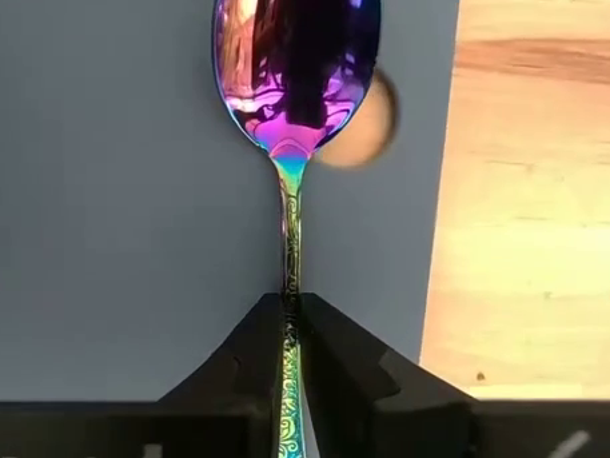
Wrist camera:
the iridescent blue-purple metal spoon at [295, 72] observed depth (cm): 9.7
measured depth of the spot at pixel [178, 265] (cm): 11.0
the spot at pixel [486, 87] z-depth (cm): 12.0
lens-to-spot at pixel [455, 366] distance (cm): 13.0
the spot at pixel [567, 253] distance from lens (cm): 13.1
